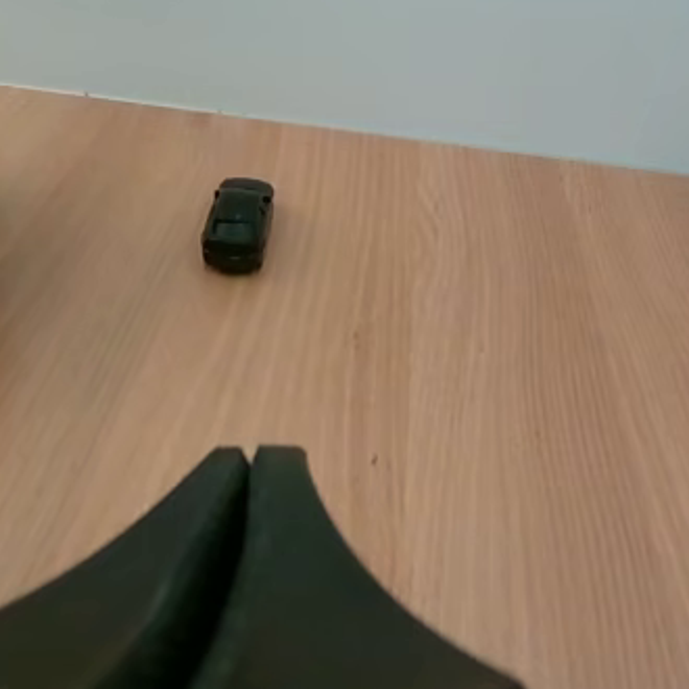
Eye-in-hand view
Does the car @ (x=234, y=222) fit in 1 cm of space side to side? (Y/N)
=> N
